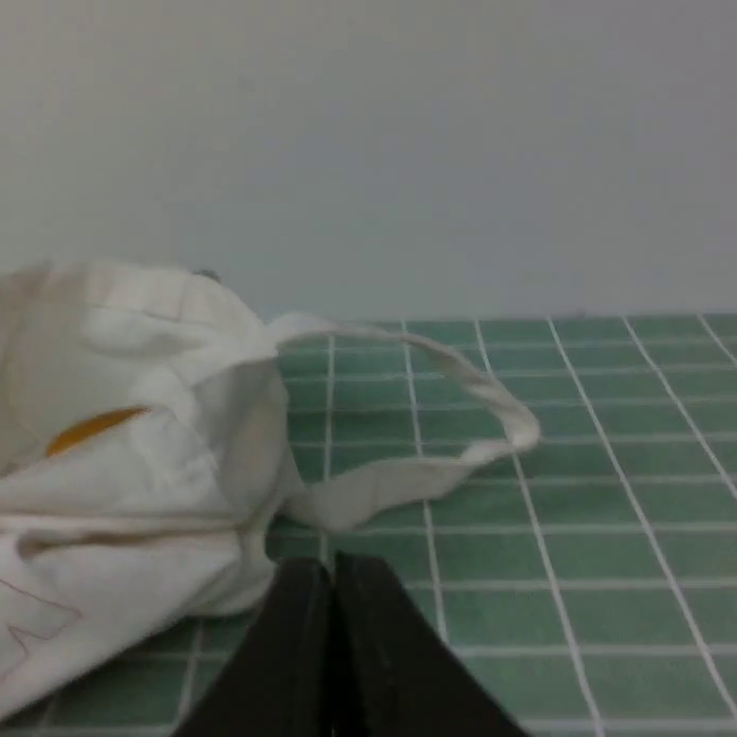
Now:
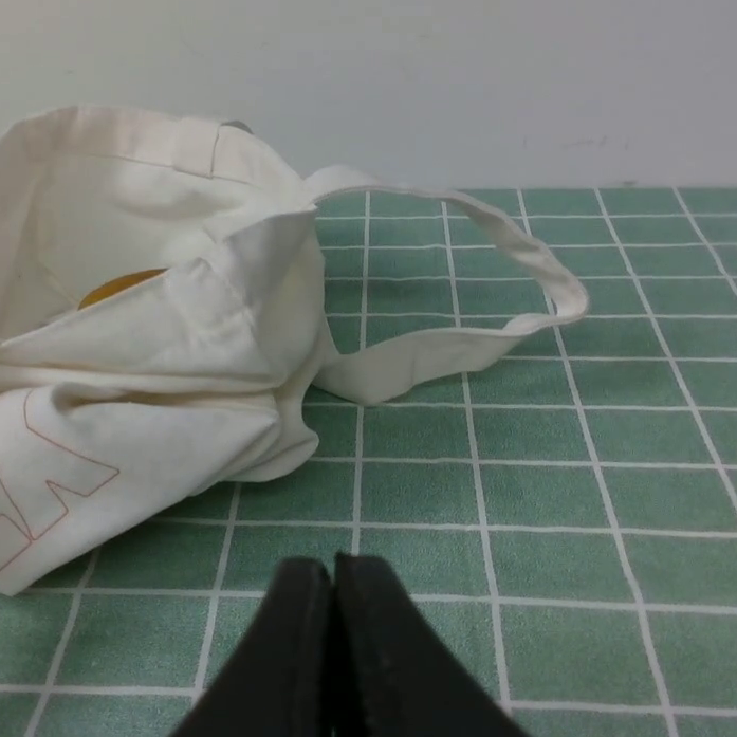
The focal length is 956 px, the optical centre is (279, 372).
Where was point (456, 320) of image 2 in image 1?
[417, 448]
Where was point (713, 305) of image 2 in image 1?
[663, 427]
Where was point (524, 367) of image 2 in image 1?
[484, 491]
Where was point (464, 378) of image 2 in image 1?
[425, 504]
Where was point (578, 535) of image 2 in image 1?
[537, 655]
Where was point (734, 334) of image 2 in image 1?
[684, 454]
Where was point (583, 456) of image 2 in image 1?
[541, 576]
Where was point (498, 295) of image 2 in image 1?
[458, 420]
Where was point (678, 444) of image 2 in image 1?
[632, 562]
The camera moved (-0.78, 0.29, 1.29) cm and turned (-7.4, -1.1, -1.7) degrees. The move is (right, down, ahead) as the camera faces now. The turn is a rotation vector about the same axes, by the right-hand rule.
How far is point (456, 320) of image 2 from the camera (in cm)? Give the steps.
In image 1: (417, 448)
Lens distortion: small
With the camera's turn undone = (417, 448) rotated by (7.4, 1.1, 1.7) degrees = (435, 329)
Disparity in x = 435 - 456 = -21 px
Pixels from centre = 435 - 279 = 156 px
Depth = (focal length * move right - pixels from centre * move ahead) / disparity = (956 * (-0.78) - 156 * 1.29) / (-21) = (-745.68 - 201.24) / (-21) = -946.92 / (-21) = 45.1 cm
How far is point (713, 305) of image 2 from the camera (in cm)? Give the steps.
In image 1: (663, 427)
Lens distortion: small
With the camera's turn undone = (663, 427) rotated by (7.4, 1.1, 1.7) degrees = (685, 315)
Disparity in x = 685 - 713 = -28 px
Pixels from centre = 685 - 279 = 406 px
Depth = (focal length * move right - pixels from centre * move ahead) / disparity = (956 * (-0.78) - 406 * 1.29) / (-28) = (-745.68 - 523.74) / (-28) = -1269.42 / (-28) = 45.3 cm
